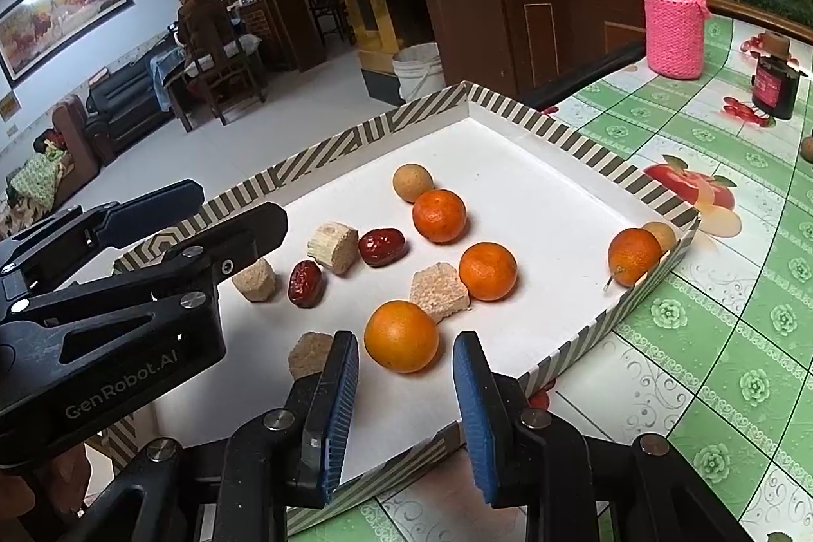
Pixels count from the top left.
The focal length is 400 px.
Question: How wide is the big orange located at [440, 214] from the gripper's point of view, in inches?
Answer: 1.3 inches

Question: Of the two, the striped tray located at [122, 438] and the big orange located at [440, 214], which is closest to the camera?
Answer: The striped tray

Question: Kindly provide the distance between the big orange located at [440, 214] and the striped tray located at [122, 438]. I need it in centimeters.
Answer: 21.8 centimeters

